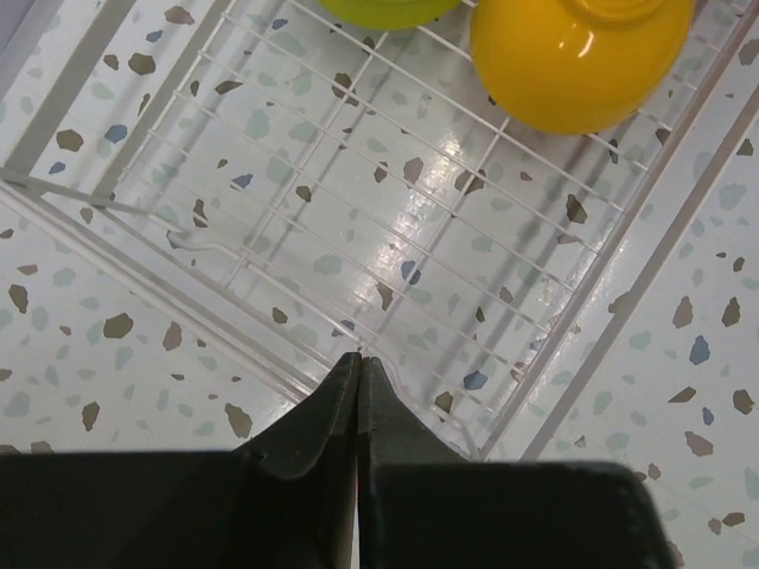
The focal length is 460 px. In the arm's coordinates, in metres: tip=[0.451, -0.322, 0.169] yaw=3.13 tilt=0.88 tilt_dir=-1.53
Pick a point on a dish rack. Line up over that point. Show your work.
Dish rack: pixel (317, 192)
Going straight down, the gripper lands at: (386, 335)
Error right in the image ≈ -0.046 m
Error up in the image ≈ 0.093 m
Image right, in the arm's axes = (cos(yaw), sin(yaw)) = (cos(3.13), sin(3.13)) = (-1.000, 0.012)
Image up, in the arm's axes = (-sin(yaw), cos(yaw)) = (-0.012, -1.000)
Move = error right * image right + error up * image up = -0.046 * (-1.000, 0.012) + 0.093 * (-0.012, -1.000) = (0.045, -0.094) m
Target = tip + move = (0.451, -0.322) + (0.045, -0.094) = (0.496, -0.416) m
Distance to move = sqrt(0.045^2 + (-0.094)^2) = 0.104 m
Lined up before the move (within 0.02 m)? 0.104 >= 0.02, so no
